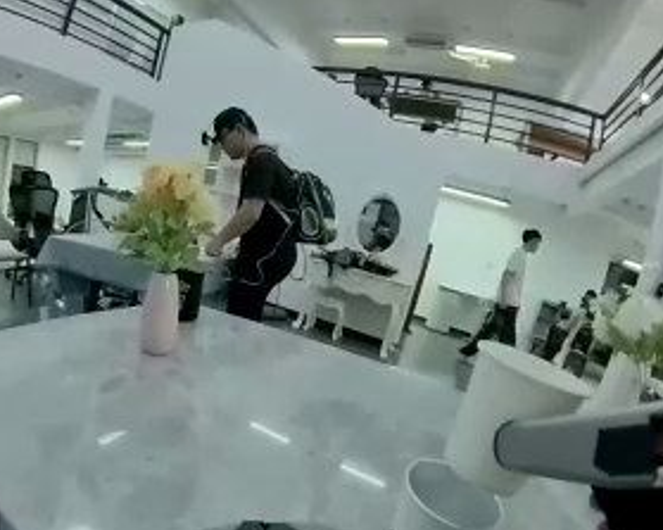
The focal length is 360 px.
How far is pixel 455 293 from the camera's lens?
4.70 meters

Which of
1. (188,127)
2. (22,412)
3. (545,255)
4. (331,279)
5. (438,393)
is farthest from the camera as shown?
(545,255)

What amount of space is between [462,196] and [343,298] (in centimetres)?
251.0

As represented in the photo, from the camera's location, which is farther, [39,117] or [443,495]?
[39,117]

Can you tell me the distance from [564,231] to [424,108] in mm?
2364

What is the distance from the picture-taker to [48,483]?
18.0 centimetres

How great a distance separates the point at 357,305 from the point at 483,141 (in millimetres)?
2780

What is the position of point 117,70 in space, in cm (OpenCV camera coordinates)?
(-221.3, -227.1, 342.6)

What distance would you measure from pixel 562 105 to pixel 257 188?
438.0 cm

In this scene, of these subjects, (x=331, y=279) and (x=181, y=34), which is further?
(x=181, y=34)

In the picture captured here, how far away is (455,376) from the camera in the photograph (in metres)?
3.08

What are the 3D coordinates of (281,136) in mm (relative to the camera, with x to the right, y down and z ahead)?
(-473, -1307, 3624)

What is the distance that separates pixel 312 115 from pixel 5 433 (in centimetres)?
376.2

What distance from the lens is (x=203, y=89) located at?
3806 millimetres

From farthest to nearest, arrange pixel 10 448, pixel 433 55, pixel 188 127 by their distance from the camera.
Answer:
pixel 433 55, pixel 188 127, pixel 10 448

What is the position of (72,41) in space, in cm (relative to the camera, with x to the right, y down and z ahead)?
(-239.1, -238.0, 284.8)

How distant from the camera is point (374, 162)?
3.50 meters

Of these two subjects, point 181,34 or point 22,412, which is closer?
point 22,412

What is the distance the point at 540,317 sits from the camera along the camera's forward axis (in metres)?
4.47

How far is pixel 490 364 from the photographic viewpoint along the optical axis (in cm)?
18.2

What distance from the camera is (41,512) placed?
0.15m

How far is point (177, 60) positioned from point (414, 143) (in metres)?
2.89

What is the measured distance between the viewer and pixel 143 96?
3.83m
